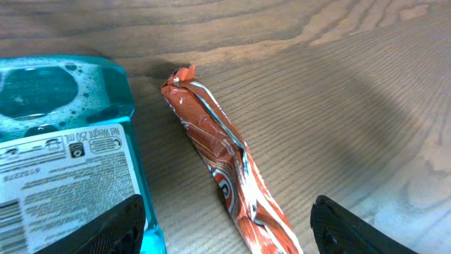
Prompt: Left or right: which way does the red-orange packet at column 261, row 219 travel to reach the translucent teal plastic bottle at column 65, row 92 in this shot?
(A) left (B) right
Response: (A)

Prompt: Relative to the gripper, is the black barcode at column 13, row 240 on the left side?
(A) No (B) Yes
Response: (B)

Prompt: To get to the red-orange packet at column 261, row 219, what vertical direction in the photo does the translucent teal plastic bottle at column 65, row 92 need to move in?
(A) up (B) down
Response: (B)

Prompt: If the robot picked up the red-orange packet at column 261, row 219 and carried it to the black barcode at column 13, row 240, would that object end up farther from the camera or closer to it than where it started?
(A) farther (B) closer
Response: (B)

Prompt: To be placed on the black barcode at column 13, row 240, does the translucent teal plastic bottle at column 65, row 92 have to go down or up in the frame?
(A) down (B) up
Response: (A)

